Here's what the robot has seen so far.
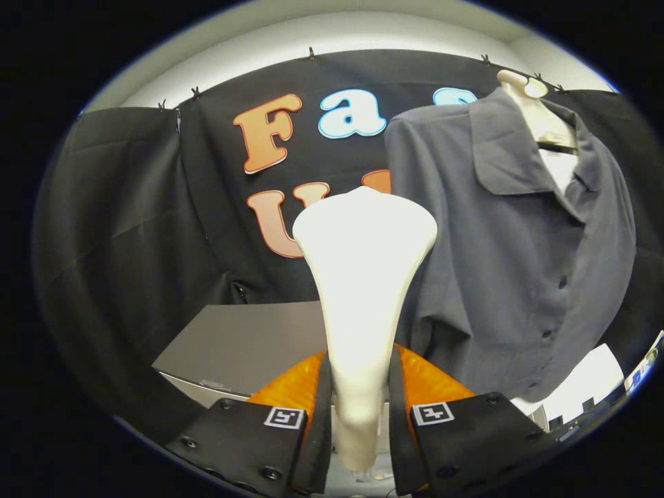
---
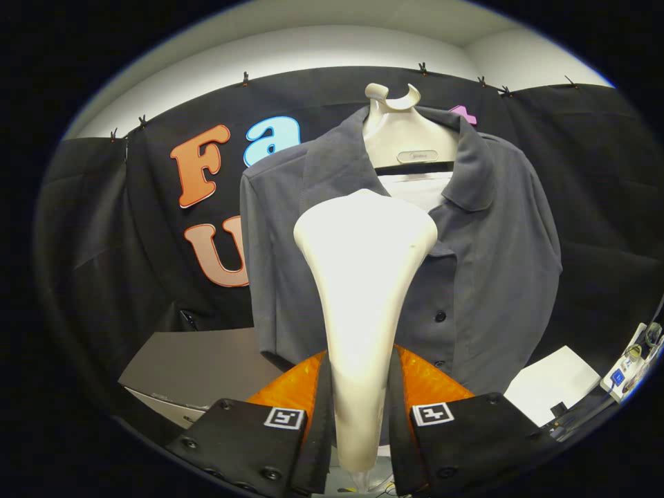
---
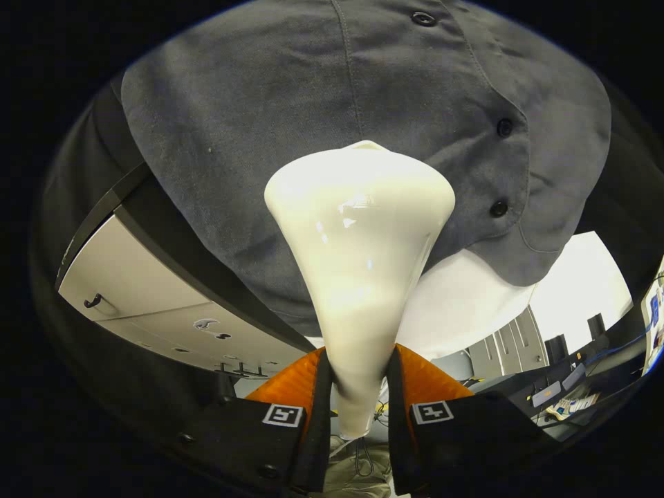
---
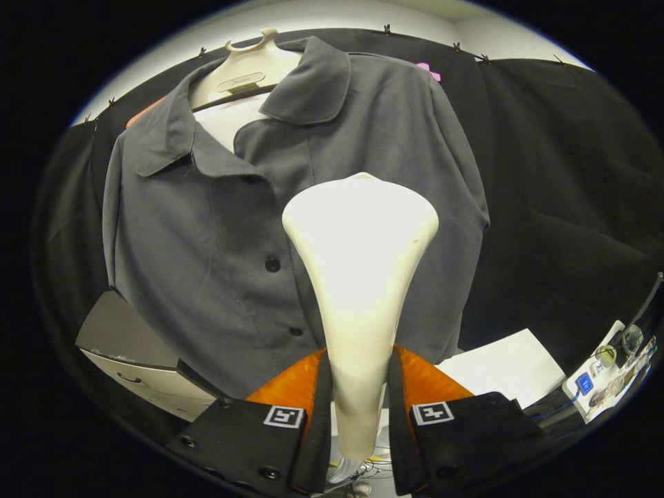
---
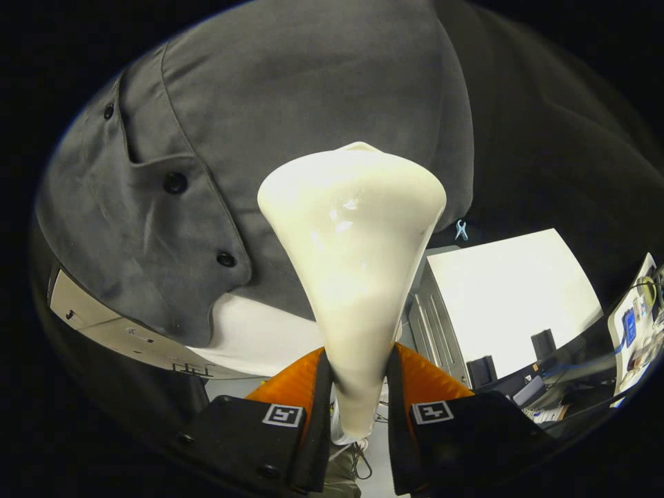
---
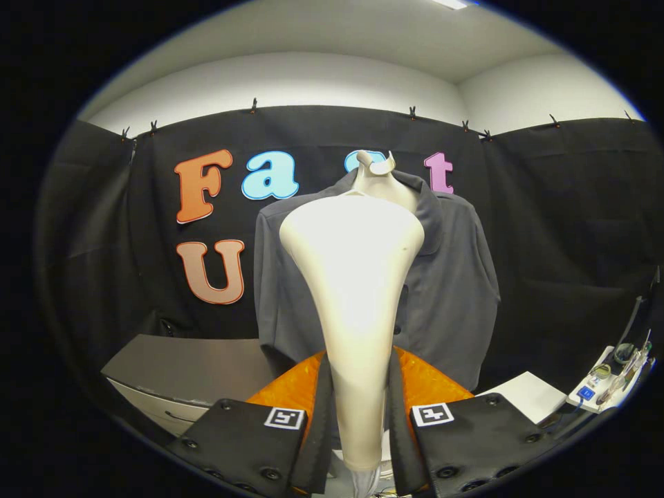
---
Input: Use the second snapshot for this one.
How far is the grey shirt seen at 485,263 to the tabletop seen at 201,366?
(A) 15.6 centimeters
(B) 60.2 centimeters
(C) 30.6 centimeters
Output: B
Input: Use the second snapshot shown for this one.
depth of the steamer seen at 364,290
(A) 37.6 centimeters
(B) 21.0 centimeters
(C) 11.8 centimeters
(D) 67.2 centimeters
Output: C
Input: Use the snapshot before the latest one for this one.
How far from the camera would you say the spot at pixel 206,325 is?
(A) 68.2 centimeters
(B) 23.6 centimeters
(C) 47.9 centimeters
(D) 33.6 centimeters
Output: B
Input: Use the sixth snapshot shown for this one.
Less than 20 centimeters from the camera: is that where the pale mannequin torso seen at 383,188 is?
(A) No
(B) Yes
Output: A
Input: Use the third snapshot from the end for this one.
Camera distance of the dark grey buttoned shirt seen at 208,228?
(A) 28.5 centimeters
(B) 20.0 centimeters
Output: B
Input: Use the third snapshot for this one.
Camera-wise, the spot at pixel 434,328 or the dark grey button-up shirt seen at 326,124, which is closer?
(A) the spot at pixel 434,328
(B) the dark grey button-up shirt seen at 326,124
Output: B
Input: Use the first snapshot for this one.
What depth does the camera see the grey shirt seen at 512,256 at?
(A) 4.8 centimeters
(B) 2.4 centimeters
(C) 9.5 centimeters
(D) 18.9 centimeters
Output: D
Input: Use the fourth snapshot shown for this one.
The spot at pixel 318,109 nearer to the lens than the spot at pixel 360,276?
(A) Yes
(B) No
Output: B
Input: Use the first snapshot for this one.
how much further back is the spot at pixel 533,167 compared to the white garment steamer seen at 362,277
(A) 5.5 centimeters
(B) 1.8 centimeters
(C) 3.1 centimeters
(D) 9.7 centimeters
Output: C
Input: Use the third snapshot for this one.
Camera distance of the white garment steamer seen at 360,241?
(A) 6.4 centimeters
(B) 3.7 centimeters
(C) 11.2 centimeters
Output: C
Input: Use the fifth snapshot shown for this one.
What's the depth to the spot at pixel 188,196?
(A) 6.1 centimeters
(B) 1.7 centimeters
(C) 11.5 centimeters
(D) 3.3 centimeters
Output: C
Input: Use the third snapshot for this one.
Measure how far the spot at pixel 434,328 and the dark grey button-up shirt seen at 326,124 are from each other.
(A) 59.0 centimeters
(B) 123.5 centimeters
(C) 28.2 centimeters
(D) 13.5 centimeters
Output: C
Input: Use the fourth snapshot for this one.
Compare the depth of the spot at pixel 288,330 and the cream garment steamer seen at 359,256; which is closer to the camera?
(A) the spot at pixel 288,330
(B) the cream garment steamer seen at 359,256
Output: B
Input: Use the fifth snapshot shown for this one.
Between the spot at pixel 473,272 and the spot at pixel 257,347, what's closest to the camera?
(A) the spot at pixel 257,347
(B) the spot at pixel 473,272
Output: A
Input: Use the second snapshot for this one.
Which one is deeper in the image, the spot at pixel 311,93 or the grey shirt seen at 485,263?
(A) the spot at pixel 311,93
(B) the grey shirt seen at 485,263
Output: A
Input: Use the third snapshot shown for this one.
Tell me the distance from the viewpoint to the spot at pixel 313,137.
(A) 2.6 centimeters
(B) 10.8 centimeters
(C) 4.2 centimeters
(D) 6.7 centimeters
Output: B
